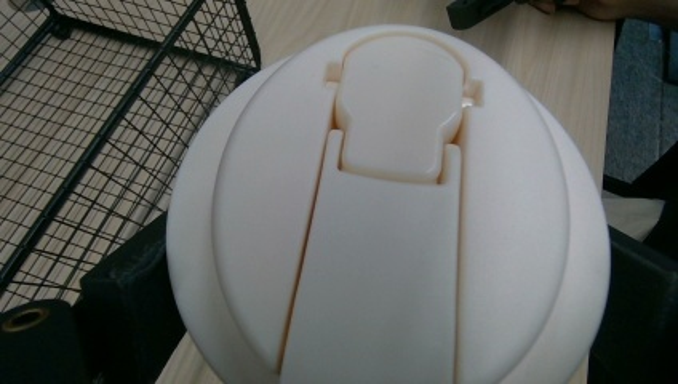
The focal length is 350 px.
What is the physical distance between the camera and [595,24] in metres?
0.300

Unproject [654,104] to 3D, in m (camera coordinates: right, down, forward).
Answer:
(0.923, -0.256, 1.008)

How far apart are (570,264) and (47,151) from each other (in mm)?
342

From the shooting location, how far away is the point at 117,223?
24.5 centimetres

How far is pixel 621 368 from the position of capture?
6.7cm

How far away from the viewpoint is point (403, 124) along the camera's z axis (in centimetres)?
6.4

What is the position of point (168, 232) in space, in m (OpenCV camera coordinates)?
(-0.033, 0.008, 0.067)

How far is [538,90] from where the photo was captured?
0.278 metres

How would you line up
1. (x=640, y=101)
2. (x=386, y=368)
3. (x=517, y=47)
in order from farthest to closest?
(x=640, y=101), (x=517, y=47), (x=386, y=368)

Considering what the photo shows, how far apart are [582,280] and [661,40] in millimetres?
1507

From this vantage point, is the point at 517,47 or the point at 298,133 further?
the point at 517,47

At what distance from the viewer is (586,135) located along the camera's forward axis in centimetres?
26.4

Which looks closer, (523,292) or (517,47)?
(523,292)

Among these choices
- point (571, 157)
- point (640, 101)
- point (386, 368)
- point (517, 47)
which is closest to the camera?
point (386, 368)

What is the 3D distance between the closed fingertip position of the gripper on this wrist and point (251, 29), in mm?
189

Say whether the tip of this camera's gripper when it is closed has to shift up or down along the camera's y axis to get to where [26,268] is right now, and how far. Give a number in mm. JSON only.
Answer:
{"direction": "down", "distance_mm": 44}

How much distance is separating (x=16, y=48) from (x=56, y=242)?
19.6 centimetres

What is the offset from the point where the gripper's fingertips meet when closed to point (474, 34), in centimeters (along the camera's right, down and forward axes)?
(10.7, -14.4, 18.5)

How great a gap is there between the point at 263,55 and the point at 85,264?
0.209 meters

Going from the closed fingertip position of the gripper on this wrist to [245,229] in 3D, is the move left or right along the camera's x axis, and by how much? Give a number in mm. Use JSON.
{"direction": "left", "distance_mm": 25}

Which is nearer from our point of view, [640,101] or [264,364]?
[264,364]

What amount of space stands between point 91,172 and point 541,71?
14.29 inches

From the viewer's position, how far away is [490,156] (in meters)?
0.061

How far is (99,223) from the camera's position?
0.801ft

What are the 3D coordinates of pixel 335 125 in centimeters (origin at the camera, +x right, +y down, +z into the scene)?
(-0.1, -1.3, 6.7)

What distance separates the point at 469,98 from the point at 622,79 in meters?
1.319

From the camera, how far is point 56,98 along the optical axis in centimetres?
28.6
